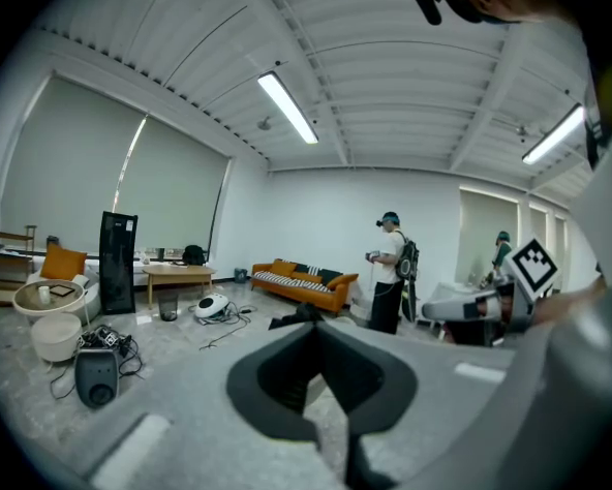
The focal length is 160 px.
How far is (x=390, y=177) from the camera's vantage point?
246.9 centimetres

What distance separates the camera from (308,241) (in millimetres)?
3008

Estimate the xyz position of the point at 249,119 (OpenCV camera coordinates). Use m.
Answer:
(-0.898, -1.988, 2.017)

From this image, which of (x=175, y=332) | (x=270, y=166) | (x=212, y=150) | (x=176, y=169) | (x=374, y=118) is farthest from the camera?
(x=270, y=166)

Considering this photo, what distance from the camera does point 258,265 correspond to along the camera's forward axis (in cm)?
280.5

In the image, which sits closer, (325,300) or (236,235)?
(325,300)

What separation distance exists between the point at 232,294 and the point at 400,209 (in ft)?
10.37

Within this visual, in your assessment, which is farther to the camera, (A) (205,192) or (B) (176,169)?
(A) (205,192)

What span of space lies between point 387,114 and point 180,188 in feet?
10.46

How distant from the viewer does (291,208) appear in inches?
127.12

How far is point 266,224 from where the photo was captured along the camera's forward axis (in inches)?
135.58

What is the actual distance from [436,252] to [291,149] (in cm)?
321.7

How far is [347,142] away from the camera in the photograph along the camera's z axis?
2.29 metres

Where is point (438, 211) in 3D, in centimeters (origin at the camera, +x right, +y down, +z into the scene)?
(219.8, -56.5, 209.4)

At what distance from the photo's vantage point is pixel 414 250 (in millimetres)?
1410

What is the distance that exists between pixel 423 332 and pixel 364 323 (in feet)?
3.68

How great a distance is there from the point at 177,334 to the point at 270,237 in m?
2.51

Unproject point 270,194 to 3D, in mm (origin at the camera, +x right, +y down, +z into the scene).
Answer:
(-825, -1161, 3482)

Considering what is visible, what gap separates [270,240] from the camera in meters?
3.36

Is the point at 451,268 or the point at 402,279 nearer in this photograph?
the point at 402,279

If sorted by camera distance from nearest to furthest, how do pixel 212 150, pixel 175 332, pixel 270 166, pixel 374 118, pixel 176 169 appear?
pixel 175 332 < pixel 374 118 < pixel 176 169 < pixel 212 150 < pixel 270 166

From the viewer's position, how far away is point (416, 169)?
7.018 feet

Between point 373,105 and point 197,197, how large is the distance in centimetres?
298.5
